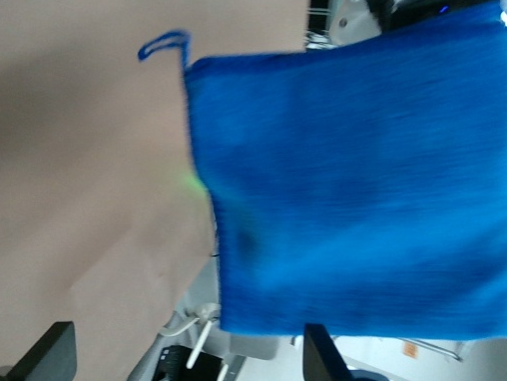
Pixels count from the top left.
What planar move lines the claw up with the towel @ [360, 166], no forward motion? I need it in centimetres. Round it. Reply in plain English.
6 cm to the right and 8 cm up to line up with the towel.
Depth estimate for the towel, please. I need it in centimetres. Round it. Answer in a sentence.
I'd estimate 14 cm.
